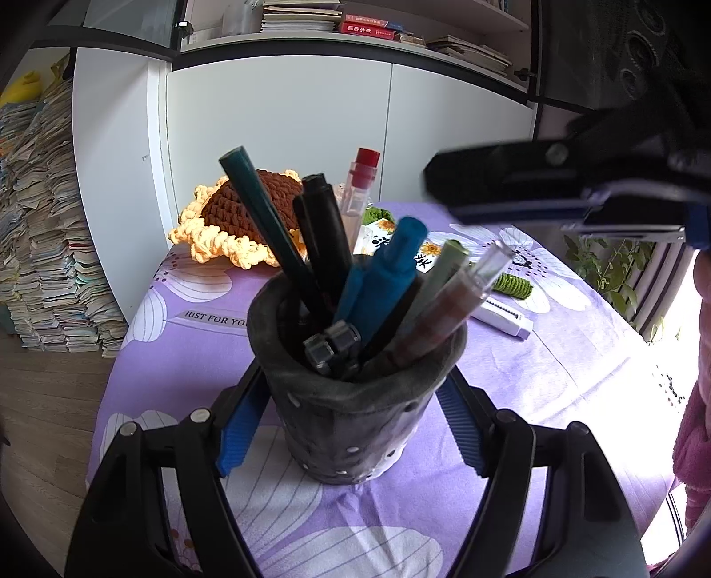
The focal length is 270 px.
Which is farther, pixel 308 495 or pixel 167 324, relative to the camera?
pixel 167 324

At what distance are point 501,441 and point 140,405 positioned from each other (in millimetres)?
206

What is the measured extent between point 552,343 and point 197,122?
2.344 feet

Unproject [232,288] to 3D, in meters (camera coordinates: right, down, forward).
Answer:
(-0.121, -0.002, 0.246)

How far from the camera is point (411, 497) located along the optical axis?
0.368ft

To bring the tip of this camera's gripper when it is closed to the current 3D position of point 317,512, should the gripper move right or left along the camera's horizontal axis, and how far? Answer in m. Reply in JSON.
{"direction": "left", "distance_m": 0.020}

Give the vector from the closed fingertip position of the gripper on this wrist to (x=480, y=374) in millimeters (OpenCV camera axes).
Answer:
(93, 28, 53)

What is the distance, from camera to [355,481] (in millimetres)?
114

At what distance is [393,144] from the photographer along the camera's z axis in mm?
601

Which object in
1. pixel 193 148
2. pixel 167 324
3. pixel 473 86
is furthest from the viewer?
pixel 473 86

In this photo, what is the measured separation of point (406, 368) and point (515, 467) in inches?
1.63

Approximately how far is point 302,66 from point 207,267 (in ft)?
1.58

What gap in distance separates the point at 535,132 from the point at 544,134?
3.9 cm

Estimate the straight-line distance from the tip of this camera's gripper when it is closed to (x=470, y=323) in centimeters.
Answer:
14.4

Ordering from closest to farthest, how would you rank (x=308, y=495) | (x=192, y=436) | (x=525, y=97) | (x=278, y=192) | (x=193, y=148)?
(x=192, y=436)
(x=308, y=495)
(x=278, y=192)
(x=193, y=148)
(x=525, y=97)

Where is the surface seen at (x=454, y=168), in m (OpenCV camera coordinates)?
(0.027, -0.034, 0.067)

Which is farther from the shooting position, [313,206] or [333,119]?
[333,119]

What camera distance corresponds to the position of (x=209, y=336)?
193mm

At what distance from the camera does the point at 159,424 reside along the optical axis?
12.4 cm

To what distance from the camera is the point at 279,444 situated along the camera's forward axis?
0.13 meters

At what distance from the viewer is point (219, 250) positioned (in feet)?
0.75

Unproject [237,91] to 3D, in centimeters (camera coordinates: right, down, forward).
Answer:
(-25.5, -42.3, 42.3)

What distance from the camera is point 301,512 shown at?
102 mm

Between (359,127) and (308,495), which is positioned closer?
(308,495)

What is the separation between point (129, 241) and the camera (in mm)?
470

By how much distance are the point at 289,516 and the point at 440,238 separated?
1.185 ft

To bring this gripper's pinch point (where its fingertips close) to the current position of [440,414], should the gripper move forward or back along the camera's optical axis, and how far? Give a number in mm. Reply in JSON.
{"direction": "forward", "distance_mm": 26}
